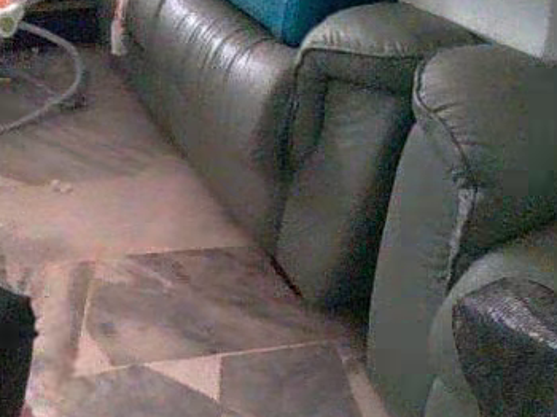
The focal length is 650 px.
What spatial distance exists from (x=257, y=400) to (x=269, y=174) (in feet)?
1.269

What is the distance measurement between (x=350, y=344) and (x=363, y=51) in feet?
1.736

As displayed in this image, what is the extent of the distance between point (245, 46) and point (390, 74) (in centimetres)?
35.8

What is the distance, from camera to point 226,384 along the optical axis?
3.473 ft

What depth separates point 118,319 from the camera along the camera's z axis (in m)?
1.140

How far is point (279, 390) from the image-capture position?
3.498 ft

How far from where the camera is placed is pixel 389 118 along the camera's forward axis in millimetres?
910

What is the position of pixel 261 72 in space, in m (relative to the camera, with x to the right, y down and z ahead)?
(-0.030, -0.221, 1.091)

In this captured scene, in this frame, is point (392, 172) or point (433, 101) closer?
point (433, 101)

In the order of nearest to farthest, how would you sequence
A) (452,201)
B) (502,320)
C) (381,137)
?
(502,320) < (452,201) < (381,137)

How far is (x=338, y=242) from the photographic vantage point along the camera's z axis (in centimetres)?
105.2

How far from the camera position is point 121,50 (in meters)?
1.626

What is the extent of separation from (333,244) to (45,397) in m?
0.524

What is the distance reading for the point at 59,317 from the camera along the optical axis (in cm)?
112.2

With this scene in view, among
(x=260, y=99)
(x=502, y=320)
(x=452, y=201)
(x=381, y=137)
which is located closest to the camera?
(x=502, y=320)

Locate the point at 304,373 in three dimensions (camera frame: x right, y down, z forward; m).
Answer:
(0.044, 0.285, 1.108)

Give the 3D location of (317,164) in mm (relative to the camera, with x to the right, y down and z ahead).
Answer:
(59, -67, 1059)

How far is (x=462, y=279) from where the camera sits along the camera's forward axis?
774mm

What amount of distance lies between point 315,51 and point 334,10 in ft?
0.450

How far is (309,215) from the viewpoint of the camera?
1.111 metres

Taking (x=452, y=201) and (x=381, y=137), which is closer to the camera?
(x=452, y=201)

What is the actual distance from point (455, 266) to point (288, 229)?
1.443ft

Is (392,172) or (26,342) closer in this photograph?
(26,342)
